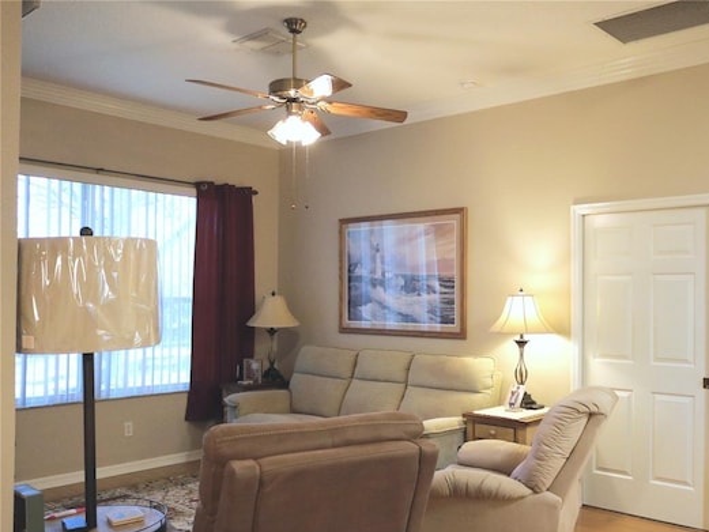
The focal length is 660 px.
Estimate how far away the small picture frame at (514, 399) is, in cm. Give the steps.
Endpoints: (519, 384), (512, 411)
True size ≈ 18.3 cm
Apparent size = √((519 − 512)² + (411 − 384)²) = 28 px
Distance from the camera = focal length × true size ÷ apparent size = 660 × 18.3 ÷ 28 = 431.4 cm
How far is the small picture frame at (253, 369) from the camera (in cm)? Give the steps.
Endpoints: (252, 358), (252, 384)
True size ≈ 22.8 cm
Apparent size = 384 − 358 = 26 px
Distance from the camera = focal length × true size ÷ apparent size = 660 × 22.8 ÷ 26 = 578.8 cm
